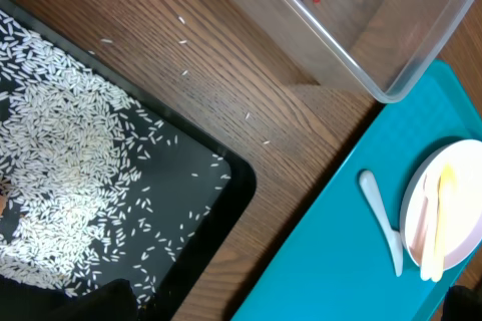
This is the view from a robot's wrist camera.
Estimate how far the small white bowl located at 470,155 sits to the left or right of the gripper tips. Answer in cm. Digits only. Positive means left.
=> -24.1
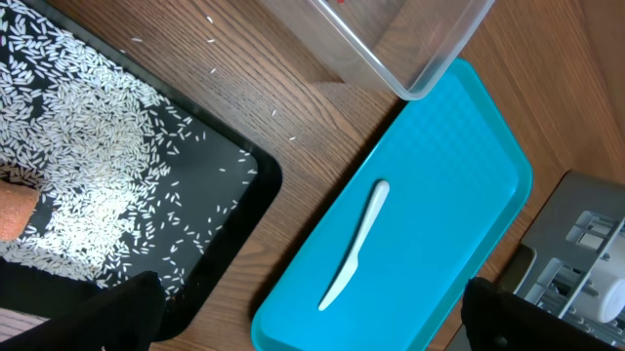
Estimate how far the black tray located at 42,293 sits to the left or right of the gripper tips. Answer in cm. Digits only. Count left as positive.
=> 20.2
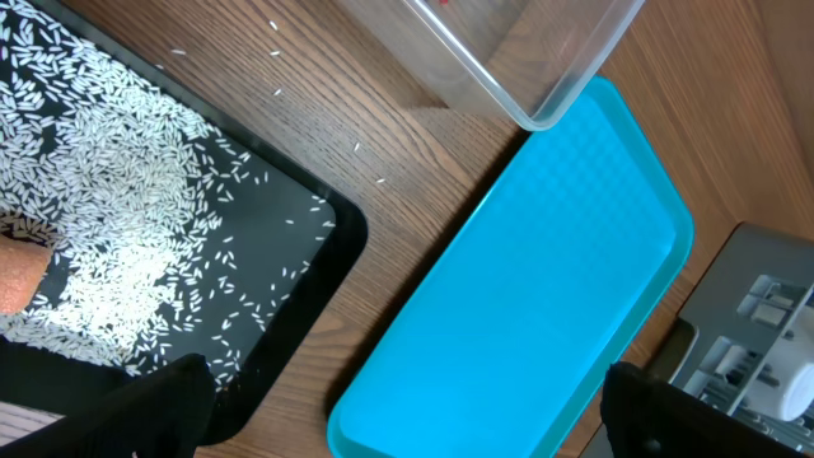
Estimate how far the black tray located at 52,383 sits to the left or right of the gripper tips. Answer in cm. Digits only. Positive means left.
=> 20.3
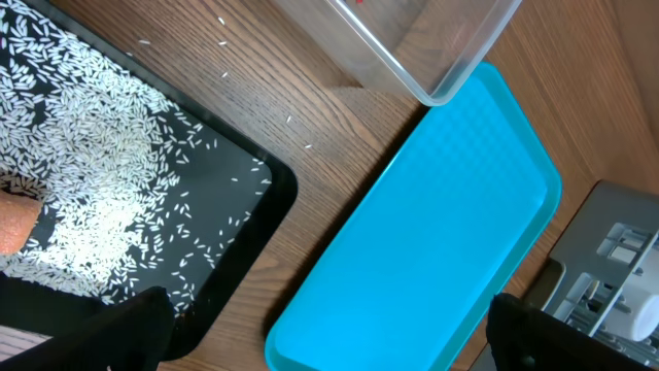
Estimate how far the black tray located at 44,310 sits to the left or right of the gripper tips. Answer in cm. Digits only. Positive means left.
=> 20.2
